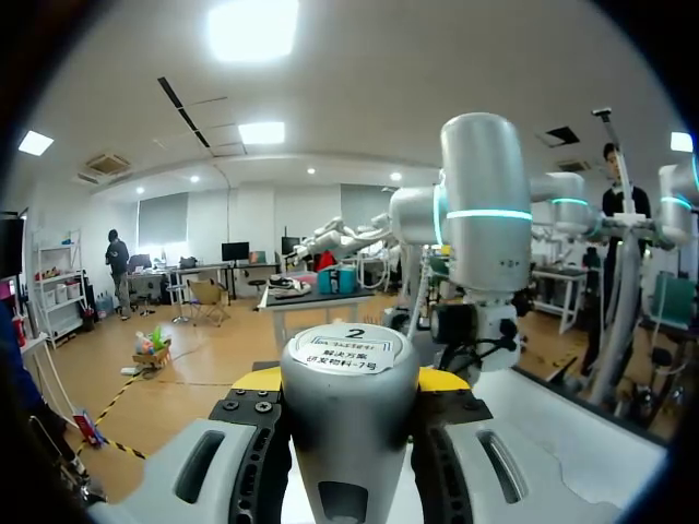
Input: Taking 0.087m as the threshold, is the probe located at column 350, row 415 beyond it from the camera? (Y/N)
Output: N
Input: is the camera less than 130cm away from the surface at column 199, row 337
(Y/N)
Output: N
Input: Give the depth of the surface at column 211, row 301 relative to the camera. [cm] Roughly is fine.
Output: I'd estimate 282cm.
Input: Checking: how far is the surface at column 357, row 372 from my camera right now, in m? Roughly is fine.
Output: Close to 0.06m.
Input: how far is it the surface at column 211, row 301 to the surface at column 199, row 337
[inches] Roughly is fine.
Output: Around 23in.
